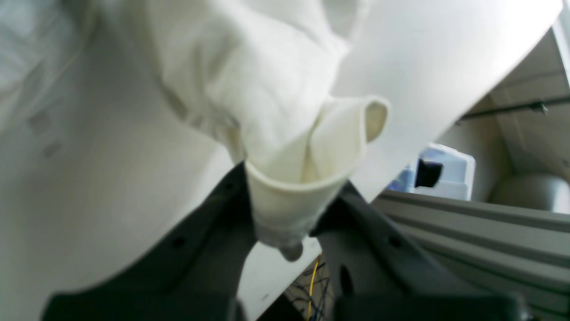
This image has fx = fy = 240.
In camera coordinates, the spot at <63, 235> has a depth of 13.7 centimetres.
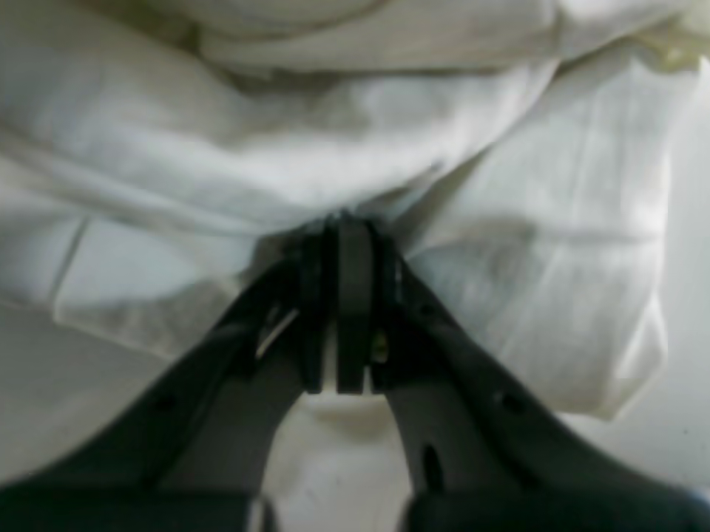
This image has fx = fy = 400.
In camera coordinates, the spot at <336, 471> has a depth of 12.5 centimetres.
